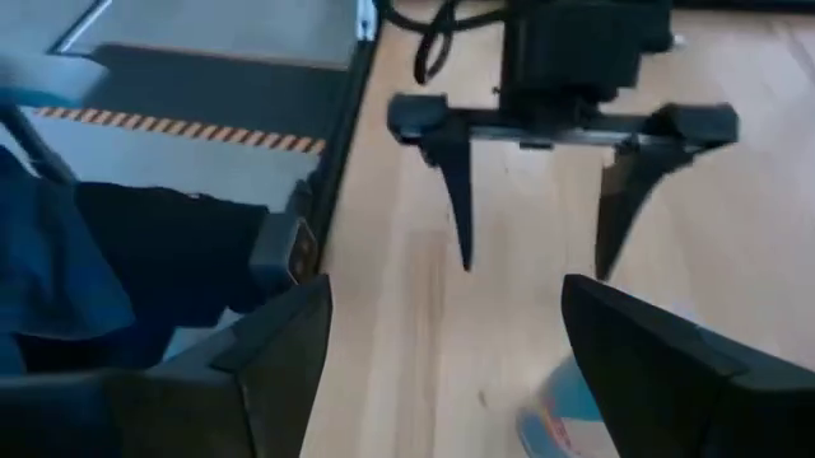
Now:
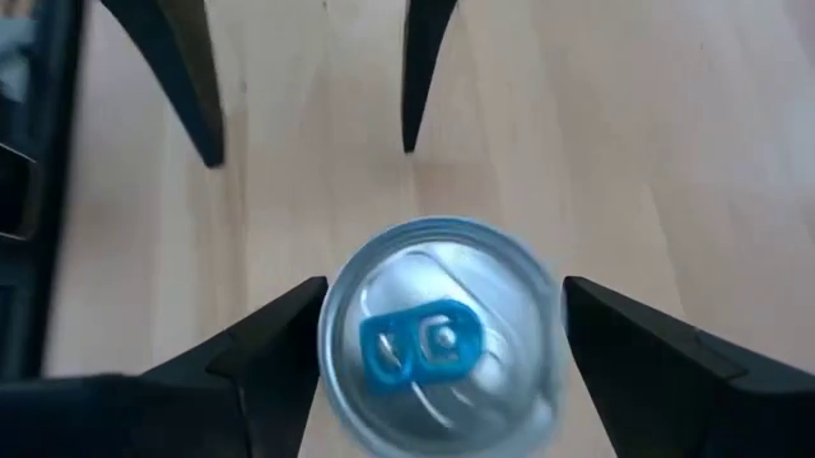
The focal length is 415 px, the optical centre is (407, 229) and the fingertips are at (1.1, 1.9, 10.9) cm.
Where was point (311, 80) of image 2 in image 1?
[494, 223]
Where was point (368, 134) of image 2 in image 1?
[534, 274]
